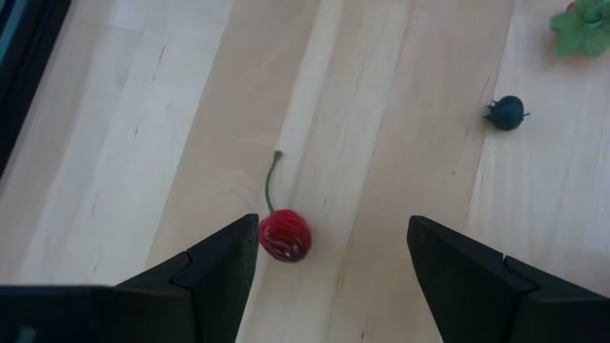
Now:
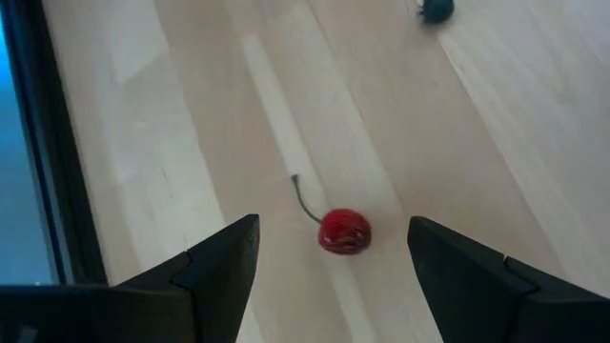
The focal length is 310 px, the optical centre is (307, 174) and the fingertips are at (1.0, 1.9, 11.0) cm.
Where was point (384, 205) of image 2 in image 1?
[336, 232]
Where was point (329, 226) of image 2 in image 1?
[276, 223]
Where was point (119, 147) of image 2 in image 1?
out of view
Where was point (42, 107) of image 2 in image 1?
out of view
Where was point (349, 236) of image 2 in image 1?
[285, 243]
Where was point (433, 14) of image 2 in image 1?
[498, 117]
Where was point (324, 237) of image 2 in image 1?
[265, 229]
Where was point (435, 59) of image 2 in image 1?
[468, 154]
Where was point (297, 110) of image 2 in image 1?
[326, 99]
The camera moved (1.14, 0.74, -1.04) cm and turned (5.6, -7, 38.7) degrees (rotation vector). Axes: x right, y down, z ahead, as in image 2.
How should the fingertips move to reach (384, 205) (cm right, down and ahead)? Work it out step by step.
Same point in image 1: (336, 232)
Lens distortion: small
Corrected for the turn = (336, 232) rotated by (-5.6, 7, -38.7) degrees = (415, 218)
Shift in x = 415 - 384 = 31 px
Pixels from centre = 415 - 307 = 108 px
Depth = (focal length * move right - pixels from centre * move ahead) / shift = (310 * 1.14 - 108 * (-1.04)) / 31 = (353.4 - (-112.32)) / 31 = 465.72 / 31 = 15.0 cm
Right of the camera = (x - centre x) * depth / focal length = (384 - 307) * 15.0 / 310 = 3.7 cm
Down from the camera = (y - centre y) * depth / focal length = (205 - 174) * 15.0 / 310 = 1.5 cm
From the fingertips = (right, down, depth) - fingertips = (3.7, 1.5, 15.0) - (1.0, 1.9, 11.0) = (2.7, -0.4, 4.0) cm
Between the fingers? no
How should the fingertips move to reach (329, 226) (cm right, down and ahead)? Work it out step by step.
Same point in image 1: (276, 223)
Lens distortion: small
Corrected for the turn = (276, 223) rotated by (-5.6, 7, -38.7) degrees = (359, 249)
Shift in x = 359 - 329 = 30 px
Pixels from centre = 359 - 307 = 52 px
Depth = (focal length * move right - pixels from centre * move ahead) / shift = (310 * 1.14 - 52 * (-1.04)) / 30 = (353.4 - (-54.08)) / 30 = 407.48 / 30 = 13.6 cm
Right of the camera = (x - centre x) * depth / focal length = (329 - 307) * 13.6 / 310 = 1.0 cm
Down from the camera = (y - centre y) * depth / focal length = (226 - 174) * 13.6 / 310 = 2.3 cm
From the fingertips = (right, down, depth) - fingertips = (1.0, 2.3, 13.6) - (1.0, 1.9, 11.0) = (0.0, 0.4, 2.6) cm
Between the fingers? no
